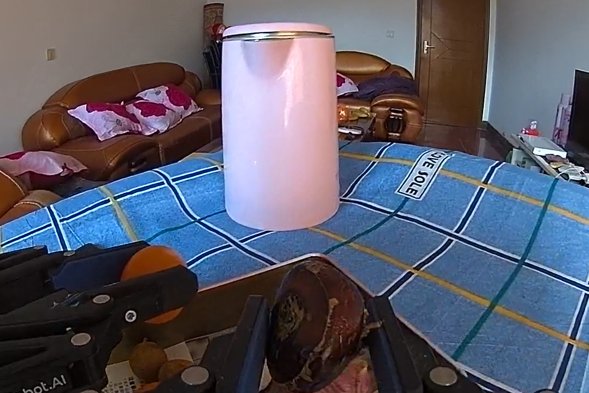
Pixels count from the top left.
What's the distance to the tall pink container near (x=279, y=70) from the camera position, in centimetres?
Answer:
32.3 centimetres
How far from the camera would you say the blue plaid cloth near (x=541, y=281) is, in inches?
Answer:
11.4 inches
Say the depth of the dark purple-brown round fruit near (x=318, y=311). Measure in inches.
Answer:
4.0 inches
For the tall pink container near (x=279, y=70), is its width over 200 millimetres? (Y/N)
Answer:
N
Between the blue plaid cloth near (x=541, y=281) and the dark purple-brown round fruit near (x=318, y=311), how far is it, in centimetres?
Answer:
28.7 centimetres
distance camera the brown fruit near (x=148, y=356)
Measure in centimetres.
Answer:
19.8 centimetres
